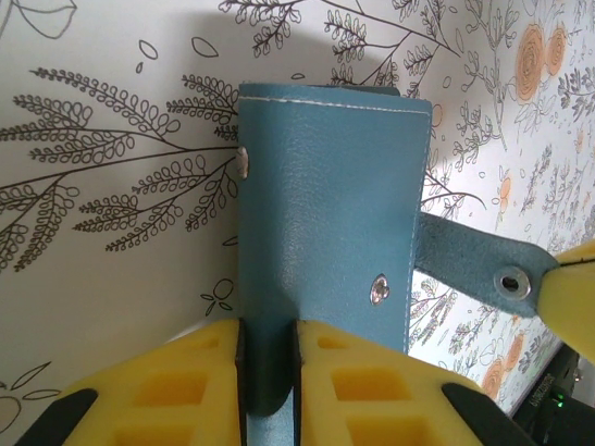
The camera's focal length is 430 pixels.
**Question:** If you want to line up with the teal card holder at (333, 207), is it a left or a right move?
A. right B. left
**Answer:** A. right

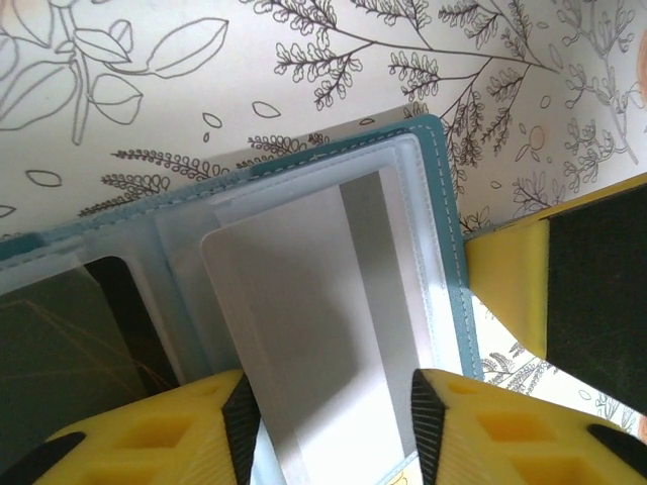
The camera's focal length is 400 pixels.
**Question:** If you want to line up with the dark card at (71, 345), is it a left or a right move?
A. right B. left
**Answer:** B. left

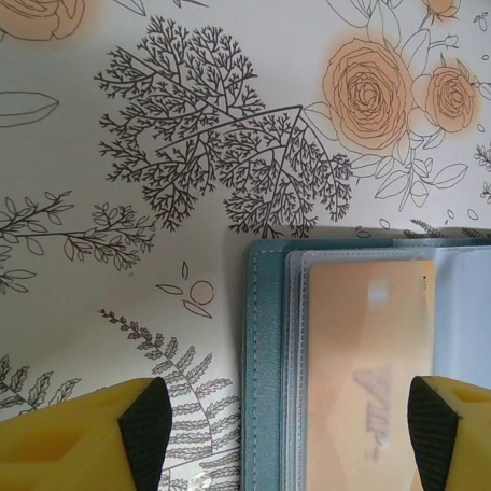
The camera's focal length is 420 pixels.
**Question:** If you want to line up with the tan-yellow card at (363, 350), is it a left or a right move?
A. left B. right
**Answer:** B. right

